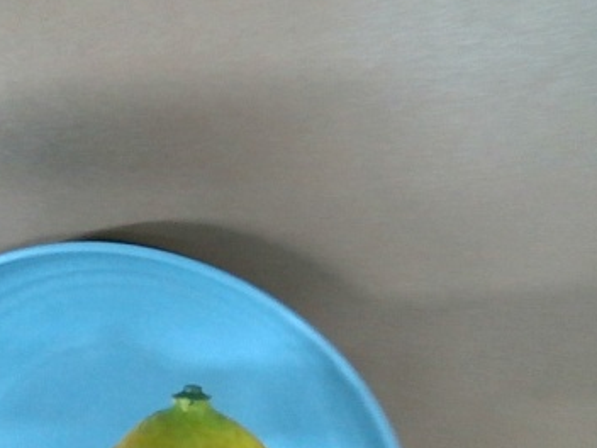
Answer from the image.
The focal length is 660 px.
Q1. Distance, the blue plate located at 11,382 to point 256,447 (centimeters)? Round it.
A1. 12 cm.

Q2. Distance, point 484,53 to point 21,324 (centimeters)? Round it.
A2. 17 cm.

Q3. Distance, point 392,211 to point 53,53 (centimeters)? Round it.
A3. 12 cm.

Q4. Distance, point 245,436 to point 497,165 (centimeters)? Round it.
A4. 12 cm.

